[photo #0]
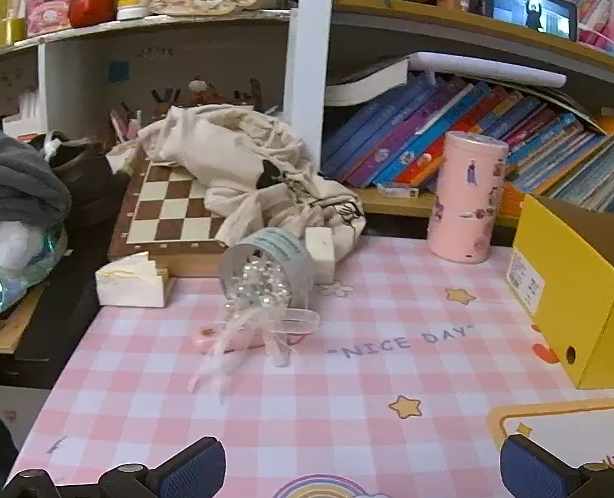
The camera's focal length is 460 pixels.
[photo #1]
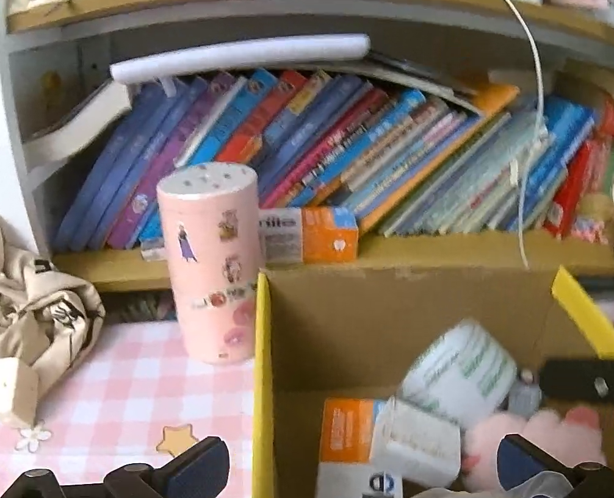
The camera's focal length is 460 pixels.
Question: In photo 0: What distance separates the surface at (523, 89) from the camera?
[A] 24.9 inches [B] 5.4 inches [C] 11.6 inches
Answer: A

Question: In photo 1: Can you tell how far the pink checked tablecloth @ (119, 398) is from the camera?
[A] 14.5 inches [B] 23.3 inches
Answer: A

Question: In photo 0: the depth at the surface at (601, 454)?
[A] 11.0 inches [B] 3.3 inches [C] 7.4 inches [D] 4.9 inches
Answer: A

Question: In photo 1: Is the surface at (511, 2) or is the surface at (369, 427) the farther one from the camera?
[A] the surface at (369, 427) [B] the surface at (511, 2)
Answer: B

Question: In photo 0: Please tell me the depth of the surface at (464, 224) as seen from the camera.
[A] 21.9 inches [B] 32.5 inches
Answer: A

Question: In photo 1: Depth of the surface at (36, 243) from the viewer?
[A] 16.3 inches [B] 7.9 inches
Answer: A

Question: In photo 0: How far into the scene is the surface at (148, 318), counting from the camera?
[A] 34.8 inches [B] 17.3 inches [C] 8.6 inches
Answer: B

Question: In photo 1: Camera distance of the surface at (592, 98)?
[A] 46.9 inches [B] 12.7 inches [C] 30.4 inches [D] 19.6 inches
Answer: D

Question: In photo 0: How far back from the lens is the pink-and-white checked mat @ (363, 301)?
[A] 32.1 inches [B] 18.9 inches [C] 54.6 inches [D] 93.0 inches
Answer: B

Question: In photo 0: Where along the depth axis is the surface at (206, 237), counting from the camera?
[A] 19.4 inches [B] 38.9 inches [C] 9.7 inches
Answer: A

